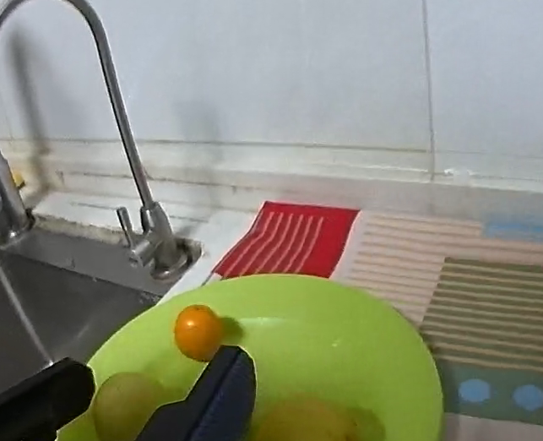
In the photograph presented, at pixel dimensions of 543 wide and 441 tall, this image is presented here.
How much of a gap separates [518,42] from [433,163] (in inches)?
4.67

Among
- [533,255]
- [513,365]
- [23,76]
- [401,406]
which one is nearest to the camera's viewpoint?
[401,406]

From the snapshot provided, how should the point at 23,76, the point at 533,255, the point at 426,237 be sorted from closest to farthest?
the point at 533,255, the point at 426,237, the point at 23,76

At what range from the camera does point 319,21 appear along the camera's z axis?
37.5cm

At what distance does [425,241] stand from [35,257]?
42.2 centimetres

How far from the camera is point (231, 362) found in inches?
4.41

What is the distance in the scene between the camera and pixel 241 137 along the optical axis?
47.2 centimetres

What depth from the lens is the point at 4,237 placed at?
1.951 feet

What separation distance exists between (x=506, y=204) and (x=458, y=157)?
5.2 cm

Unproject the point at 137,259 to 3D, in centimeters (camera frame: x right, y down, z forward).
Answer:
(-11.4, 3.2, 42.6)

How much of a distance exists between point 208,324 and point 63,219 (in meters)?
0.339

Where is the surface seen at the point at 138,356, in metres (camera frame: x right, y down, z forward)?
(-0.091, 0.087, 0.327)

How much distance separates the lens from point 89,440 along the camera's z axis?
0.269 metres

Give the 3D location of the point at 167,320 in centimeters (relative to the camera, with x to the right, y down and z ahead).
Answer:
(-7.3, 6.7, 35.0)

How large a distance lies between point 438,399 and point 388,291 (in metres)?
0.118

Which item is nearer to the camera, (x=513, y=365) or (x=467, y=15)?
(x=513, y=365)

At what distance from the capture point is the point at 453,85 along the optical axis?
0.349m

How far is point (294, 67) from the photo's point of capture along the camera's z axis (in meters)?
0.407

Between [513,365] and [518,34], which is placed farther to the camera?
[518,34]

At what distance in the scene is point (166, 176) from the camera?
1.739ft

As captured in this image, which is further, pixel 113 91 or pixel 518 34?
pixel 113 91

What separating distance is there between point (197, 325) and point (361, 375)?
104 millimetres

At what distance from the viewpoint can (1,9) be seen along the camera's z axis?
276 millimetres
